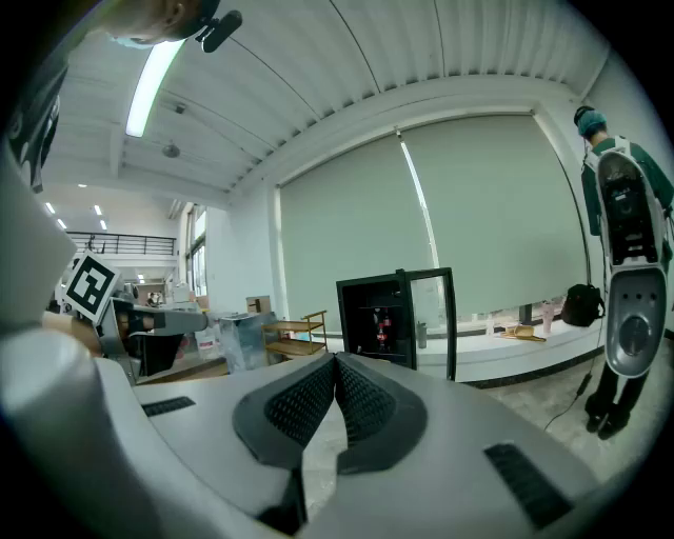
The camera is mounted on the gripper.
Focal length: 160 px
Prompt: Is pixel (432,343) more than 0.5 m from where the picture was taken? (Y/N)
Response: Y.

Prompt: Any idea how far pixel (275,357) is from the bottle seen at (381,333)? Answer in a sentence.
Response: That's roughly 1.45 m.

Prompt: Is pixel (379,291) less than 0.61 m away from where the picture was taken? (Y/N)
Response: N.

